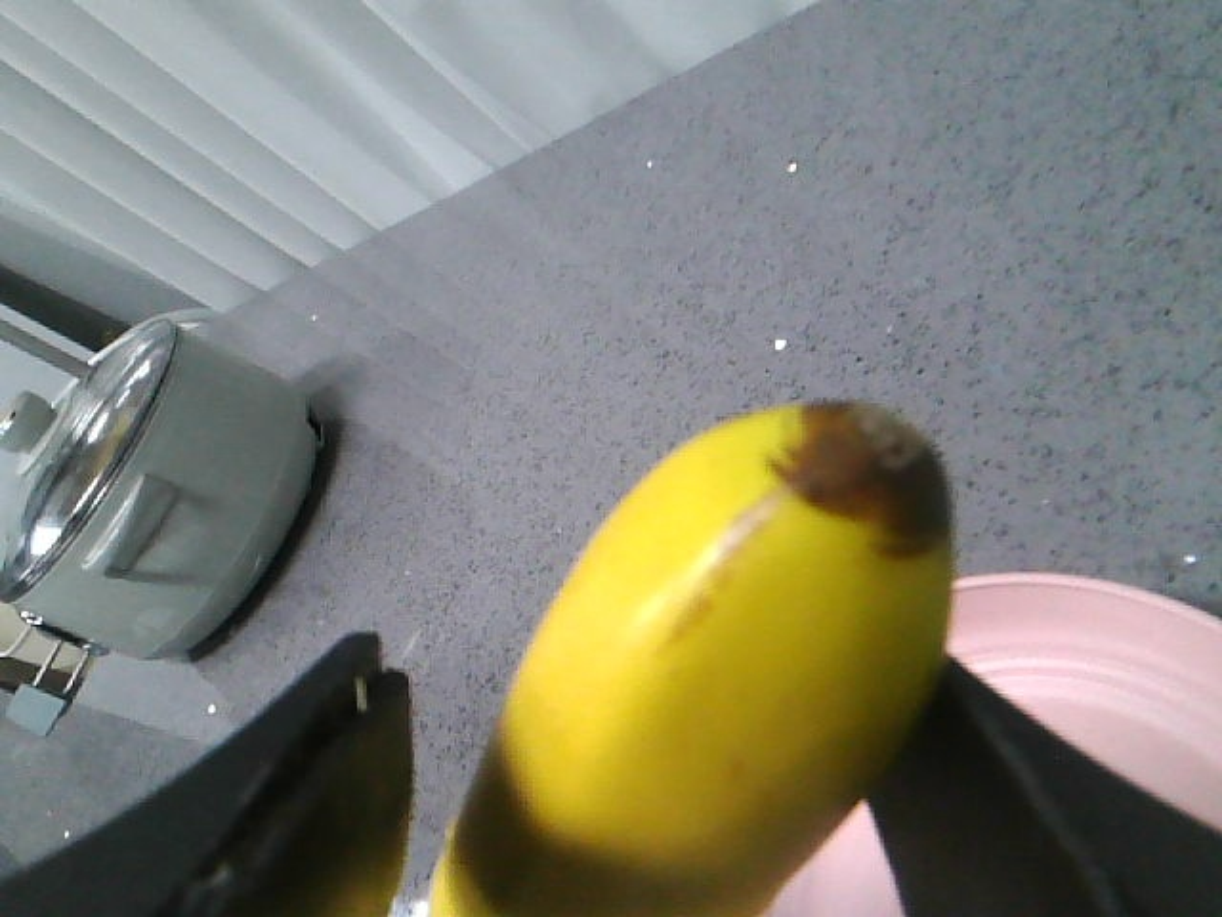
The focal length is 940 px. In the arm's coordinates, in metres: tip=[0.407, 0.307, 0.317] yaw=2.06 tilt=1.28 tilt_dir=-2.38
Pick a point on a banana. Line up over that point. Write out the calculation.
Banana: at (732, 663)
Going straight down, the gripper lands at: (629, 694)
Gap right in the image ~ 0.028 m
Gap up in the image ~ -0.016 m (measured parallel to the ground, though from here the point appears above the landing spot)
Image right, in the arm's axes = (cos(yaw), sin(yaw)) = (cos(2.06), sin(2.06)) = (-0.470, 0.883)
Image up, in the arm's axes = (-sin(yaw), cos(yaw)) = (-0.883, -0.470)
Move = gap right * image right + gap up * image up = 0.028 * (-0.470, 0.883) + (-0.016) * (-0.883, -0.470) = (0.001, 0.032) m
New position = tip + move = (0.407, 0.307) + (0.001, 0.032) = (0.408, 0.339) m
Distance to move = sqrt(0.001**2 + 0.032**2) = 0.032 m
Lined up before the move (within 0.02 m)? 0.032 >= 0.02, so no
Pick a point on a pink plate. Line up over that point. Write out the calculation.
Pink plate: at (1114, 663)
Going straight down, the gripper lands at: (629, 694)
Gap right in the image ~ 0.016 m
Gap up in the image ~ 0.075 m
Image right, in the arm's axes = (cos(yaw), sin(yaw)) = (cos(2.06), sin(2.06)) = (-0.470, 0.883)
Image up, in the arm's axes = (-sin(yaw), cos(yaw)) = (-0.883, -0.470)
Move = gap right * image right + gap up * image up = 0.016 * (-0.470, 0.883) + 0.075 * (-0.883, -0.470) = (-0.074, -0.021) m
New position = tip + move = (0.407, 0.307) + (-0.074, -0.021) = (0.333, 0.286) m
Distance to move = sqrt((-0.074)**2 + (-0.021)**2) = 0.077 m
Lined up before the move (within 0.02 m)? 0.077 >= 0.02, so no
